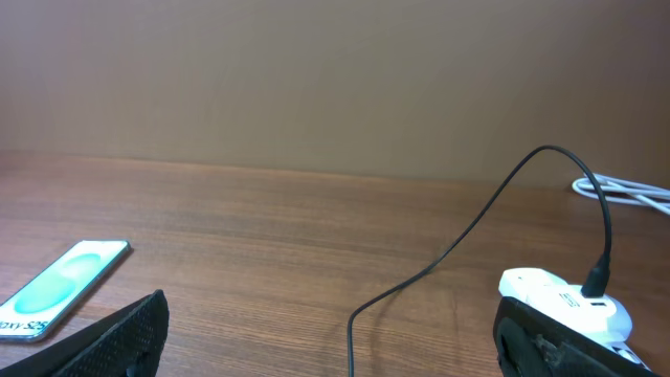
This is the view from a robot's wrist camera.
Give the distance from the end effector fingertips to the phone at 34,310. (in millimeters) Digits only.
371

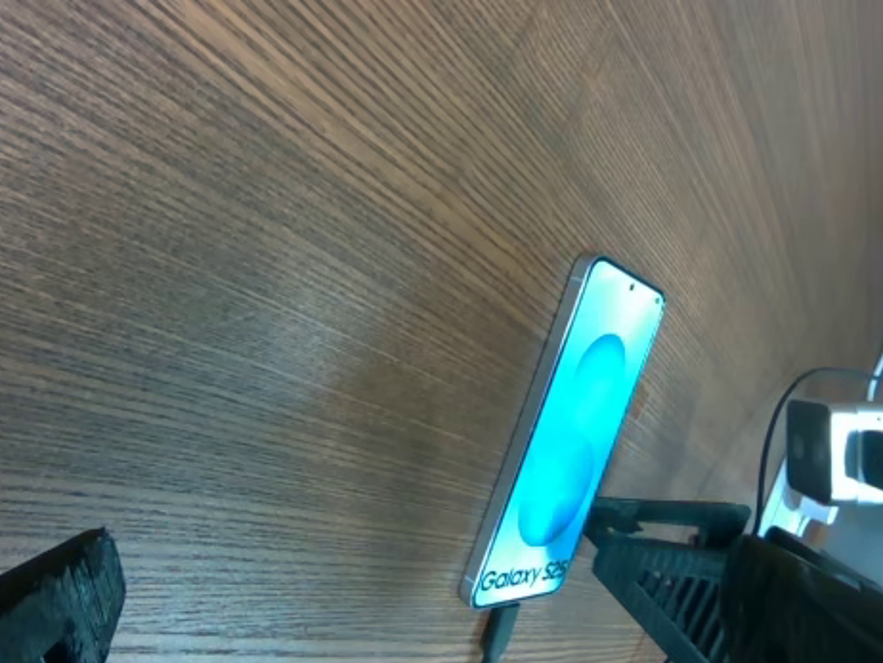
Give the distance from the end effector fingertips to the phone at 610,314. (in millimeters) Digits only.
176

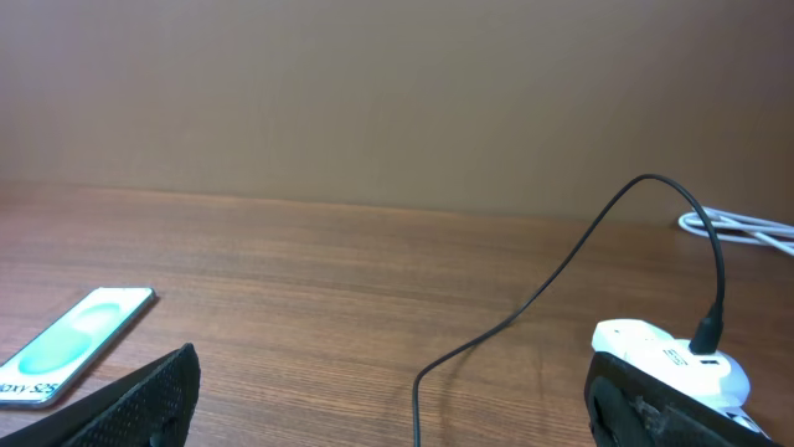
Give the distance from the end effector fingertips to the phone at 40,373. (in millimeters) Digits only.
370

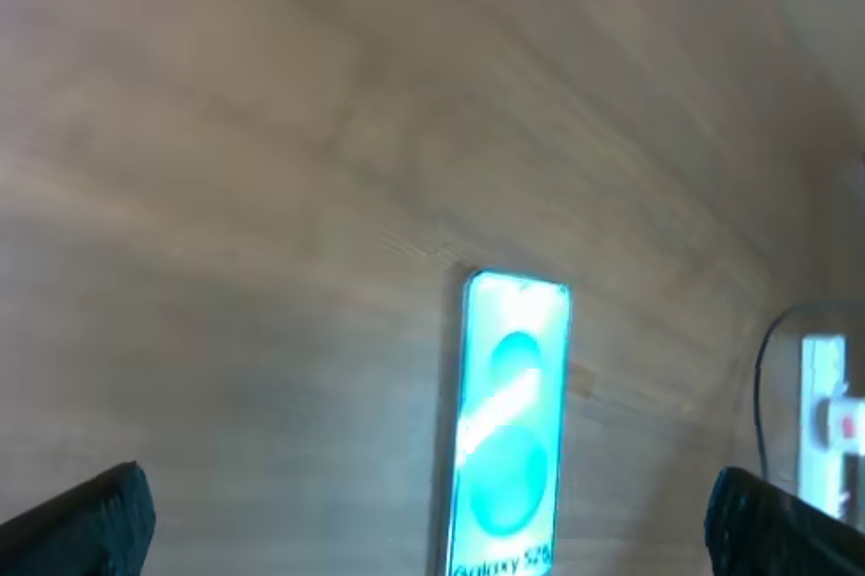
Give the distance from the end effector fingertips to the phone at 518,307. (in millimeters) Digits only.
178

